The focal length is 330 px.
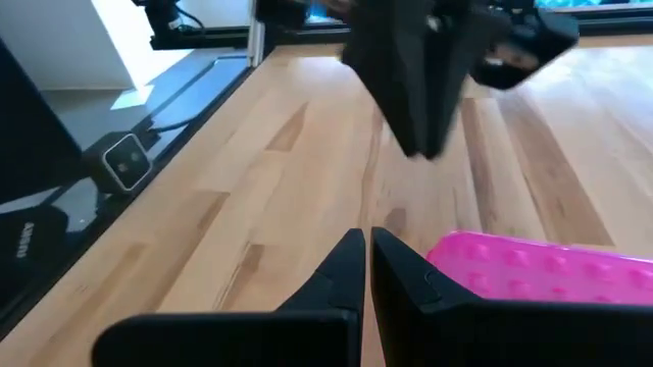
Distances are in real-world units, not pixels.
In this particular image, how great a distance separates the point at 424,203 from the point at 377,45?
0.476 ft

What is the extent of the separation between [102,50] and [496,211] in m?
3.207

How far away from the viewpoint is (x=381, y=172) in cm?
31.6

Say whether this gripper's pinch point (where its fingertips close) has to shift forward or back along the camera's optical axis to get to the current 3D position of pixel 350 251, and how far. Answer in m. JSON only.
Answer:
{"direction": "back", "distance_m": 0.024}

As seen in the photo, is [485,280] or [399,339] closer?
[399,339]

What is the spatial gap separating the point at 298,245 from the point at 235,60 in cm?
46.8

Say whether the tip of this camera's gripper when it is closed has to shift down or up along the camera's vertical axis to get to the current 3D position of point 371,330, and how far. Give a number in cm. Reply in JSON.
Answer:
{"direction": "down", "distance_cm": 7.0}

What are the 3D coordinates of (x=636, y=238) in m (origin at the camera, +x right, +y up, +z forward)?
(0.216, -0.038, 0.233)

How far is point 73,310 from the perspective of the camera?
0.236 meters

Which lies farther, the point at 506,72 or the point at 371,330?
the point at 506,72

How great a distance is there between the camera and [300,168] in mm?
334

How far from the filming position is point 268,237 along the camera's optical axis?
26.8 centimetres

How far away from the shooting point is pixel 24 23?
2.525 meters

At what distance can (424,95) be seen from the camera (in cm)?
16.8

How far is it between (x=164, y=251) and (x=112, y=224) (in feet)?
0.239

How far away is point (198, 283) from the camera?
24.1 centimetres

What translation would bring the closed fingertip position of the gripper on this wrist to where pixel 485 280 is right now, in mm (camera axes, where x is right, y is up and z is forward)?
(64, -28, 51)

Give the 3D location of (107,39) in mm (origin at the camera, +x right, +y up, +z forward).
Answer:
(-1718, 1118, 2526)

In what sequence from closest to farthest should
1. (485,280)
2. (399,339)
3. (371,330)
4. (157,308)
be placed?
1. (399,339)
2. (485,280)
3. (371,330)
4. (157,308)

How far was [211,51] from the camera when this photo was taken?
664mm

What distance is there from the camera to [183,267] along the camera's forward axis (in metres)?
0.254

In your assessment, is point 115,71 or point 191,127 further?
point 115,71

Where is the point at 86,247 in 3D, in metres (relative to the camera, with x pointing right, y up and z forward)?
(-0.211, -0.054, 0.283)

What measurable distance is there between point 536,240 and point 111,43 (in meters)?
3.162

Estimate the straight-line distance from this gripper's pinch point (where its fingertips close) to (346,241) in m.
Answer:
0.017

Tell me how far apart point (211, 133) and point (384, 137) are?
21.0 centimetres

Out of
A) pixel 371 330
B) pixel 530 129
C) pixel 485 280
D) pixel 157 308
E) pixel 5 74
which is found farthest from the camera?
pixel 5 74
